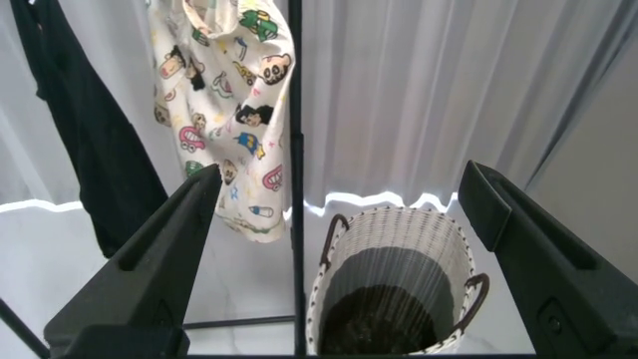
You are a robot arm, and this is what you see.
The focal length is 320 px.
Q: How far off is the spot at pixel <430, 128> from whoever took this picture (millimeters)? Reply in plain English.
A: The spot at pixel <430, 128> appears at a camera distance of 1405 mm.
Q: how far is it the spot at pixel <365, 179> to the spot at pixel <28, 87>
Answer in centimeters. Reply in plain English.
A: A straight line from the spot at pixel <365, 179> to the spot at pixel <28, 87> would be 142.1 cm long.
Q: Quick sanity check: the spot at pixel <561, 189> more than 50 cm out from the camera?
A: Yes.
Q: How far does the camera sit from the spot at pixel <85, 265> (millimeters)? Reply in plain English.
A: Seen from the camera, the spot at pixel <85, 265> lies at a depth of 1210 mm.
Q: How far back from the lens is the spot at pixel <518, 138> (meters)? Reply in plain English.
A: The z-distance from the camera to the spot at pixel <518, 138> is 1.465 m.
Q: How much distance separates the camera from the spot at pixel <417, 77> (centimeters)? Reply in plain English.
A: The camera sees the spot at pixel <417, 77> at a depth of 127.8 cm.
